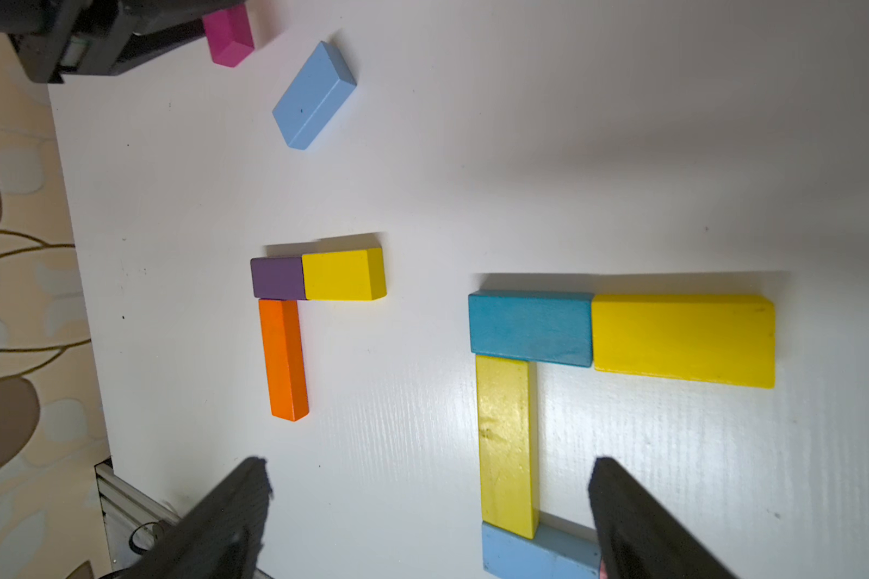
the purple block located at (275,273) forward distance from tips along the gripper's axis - 176 mm.
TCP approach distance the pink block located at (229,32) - 209 mm.
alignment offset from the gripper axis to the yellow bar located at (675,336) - 98 mm to the right / 4 mm up.
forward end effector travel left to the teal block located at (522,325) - 84 mm.
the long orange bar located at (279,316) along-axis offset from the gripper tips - 165 mm.
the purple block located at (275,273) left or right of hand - Left.
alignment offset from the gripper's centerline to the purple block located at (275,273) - 109 mm to the left / 28 mm down.
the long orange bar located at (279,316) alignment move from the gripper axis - 107 mm to the left / 56 mm down.
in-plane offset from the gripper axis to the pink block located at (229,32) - 126 mm to the left / 114 mm up.
